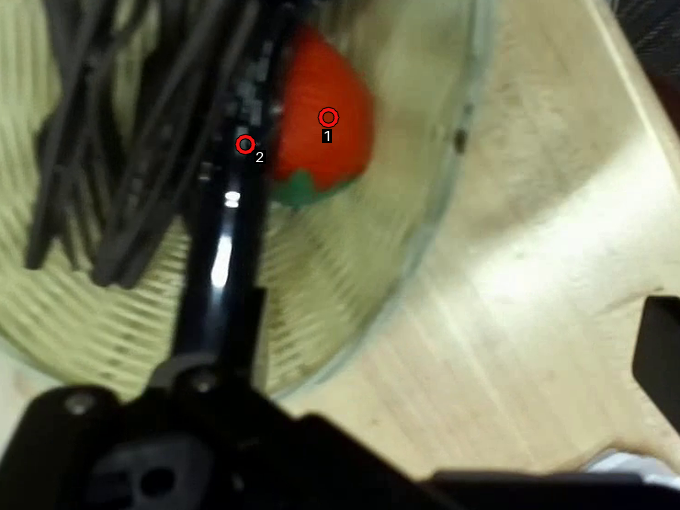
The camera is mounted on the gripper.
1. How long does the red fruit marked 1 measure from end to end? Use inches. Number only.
1.6
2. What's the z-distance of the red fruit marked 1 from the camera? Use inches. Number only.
7.3
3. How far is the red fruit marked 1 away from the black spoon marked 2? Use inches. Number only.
0.9
